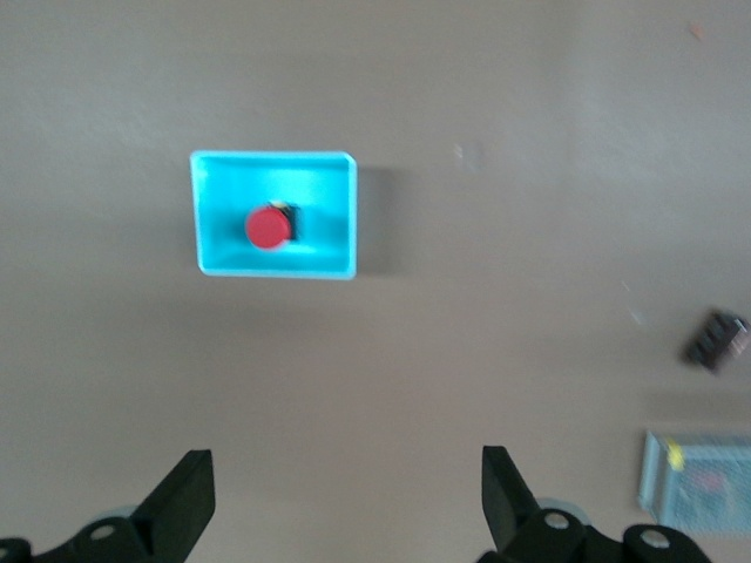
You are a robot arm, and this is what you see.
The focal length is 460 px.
gap fingertips the blue box near (236, 184):
372 mm
the red button depth:
395 mm
the red button horizontal side vs hand:
left
the red button up/down from approach axis (gripper frame):
94 mm up
